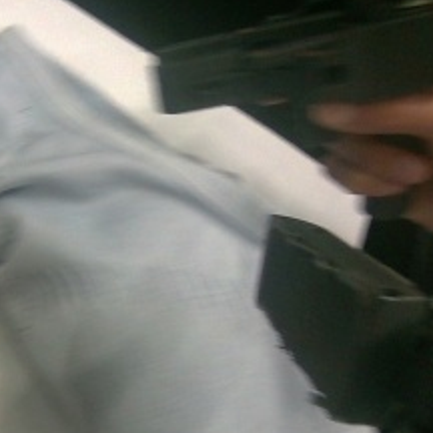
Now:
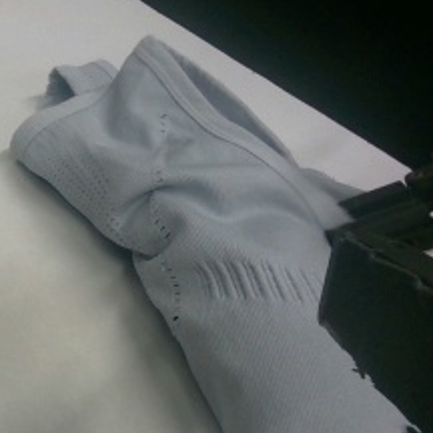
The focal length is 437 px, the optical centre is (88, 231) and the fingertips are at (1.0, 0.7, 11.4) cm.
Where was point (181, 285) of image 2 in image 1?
[27, 293]
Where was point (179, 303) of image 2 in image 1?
[26, 313]
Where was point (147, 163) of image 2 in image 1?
out of view
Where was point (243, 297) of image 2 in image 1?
[86, 304]
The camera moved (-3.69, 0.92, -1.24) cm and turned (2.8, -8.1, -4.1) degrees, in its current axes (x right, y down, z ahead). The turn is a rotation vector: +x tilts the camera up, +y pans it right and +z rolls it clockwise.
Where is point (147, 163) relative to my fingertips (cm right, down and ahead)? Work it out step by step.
In image 1: out of view, so can't triangulate
Depth ≈ 21.4 cm
Right of the camera = (x − centre x) × depth ÷ focal length = (147 − 88) × 21.4 ÷ 437 = 2.9 cm
Down from the camera = (y − centre y) × depth ÷ focal length = (163 − 231) × 21.4 ÷ 437 = -3.3 cm
Offset = (right, down, depth) − fingertips = (2.9, -3.3, 21.4) − (1.0, 0.7, 11.4) = (1.9, -4.0, 10.0) cm
Is that point where the fingertips would close? no
